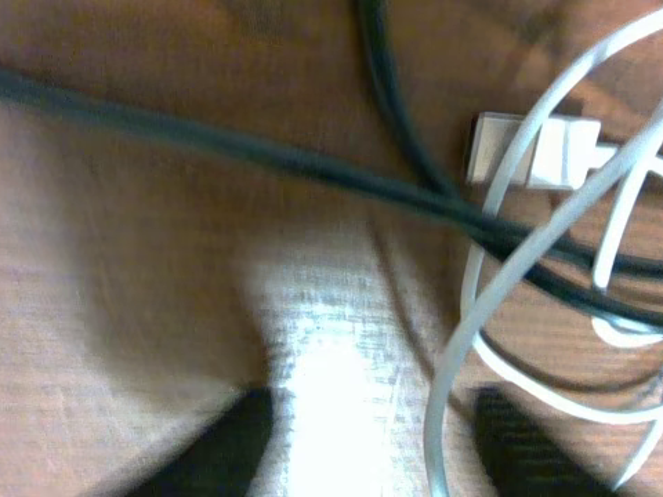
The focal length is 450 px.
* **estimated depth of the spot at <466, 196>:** 9.1 centimeters
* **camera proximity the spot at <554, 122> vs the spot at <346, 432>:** the spot at <554, 122>
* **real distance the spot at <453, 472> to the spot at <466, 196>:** 8.0 centimeters
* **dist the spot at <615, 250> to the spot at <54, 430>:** 12.6 centimeters
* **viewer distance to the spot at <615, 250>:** 9.1 centimeters
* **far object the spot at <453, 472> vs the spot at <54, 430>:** the spot at <453, 472>
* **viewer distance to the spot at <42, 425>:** 9.9 centimeters
